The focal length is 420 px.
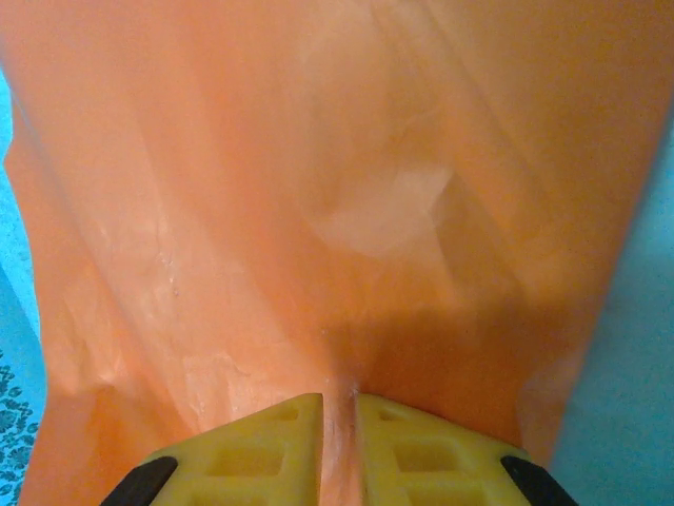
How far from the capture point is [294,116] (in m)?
0.097

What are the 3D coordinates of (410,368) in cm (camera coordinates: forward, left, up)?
(9.1, -1.6, -2.4)

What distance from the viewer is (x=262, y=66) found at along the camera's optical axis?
0.100 metres

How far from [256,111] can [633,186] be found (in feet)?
0.274

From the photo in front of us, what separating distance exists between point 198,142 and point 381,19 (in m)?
0.073

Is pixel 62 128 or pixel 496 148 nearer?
pixel 496 148

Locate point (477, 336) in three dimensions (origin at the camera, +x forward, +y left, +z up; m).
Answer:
(0.082, -0.028, -0.016)

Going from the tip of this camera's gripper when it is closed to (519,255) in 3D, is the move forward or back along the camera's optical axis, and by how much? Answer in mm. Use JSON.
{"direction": "back", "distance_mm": 19}

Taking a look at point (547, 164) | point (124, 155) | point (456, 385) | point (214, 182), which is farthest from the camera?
point (124, 155)

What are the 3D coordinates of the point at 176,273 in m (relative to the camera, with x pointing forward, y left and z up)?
(0.147, 0.057, -0.006)

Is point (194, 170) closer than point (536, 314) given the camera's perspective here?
No

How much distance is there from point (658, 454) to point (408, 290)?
0.048 m

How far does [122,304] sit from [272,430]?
12.3 centimetres

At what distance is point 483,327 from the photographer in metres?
0.081

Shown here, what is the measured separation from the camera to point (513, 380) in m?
0.081

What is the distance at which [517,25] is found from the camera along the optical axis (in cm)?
6.3

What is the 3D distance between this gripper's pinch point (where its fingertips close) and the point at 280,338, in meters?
0.033

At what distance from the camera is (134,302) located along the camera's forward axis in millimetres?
162

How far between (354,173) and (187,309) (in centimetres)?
8.7

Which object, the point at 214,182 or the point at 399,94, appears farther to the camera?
the point at 214,182

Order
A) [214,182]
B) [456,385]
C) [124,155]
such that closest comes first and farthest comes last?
[456,385]
[214,182]
[124,155]

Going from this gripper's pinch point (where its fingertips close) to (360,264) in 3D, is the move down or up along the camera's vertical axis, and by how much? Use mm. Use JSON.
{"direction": "up", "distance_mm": 34}

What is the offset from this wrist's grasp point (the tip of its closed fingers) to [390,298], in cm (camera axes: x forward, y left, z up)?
(-0.4, -1.1, 2.6)

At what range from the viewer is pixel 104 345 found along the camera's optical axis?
0.187m

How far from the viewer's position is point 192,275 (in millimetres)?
142

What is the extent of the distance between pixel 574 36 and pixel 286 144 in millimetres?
63

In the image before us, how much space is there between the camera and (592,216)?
0.065 m
